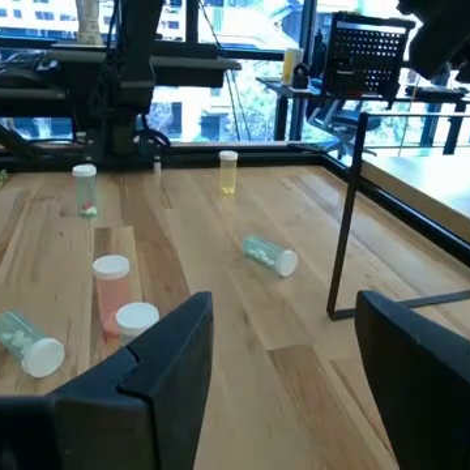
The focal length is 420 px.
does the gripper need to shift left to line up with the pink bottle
Yes

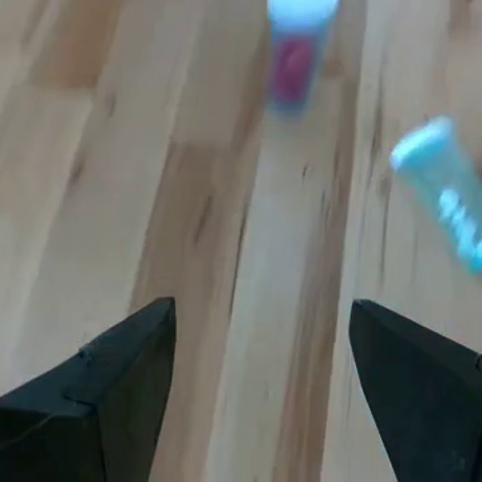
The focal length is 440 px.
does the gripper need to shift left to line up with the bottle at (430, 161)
No

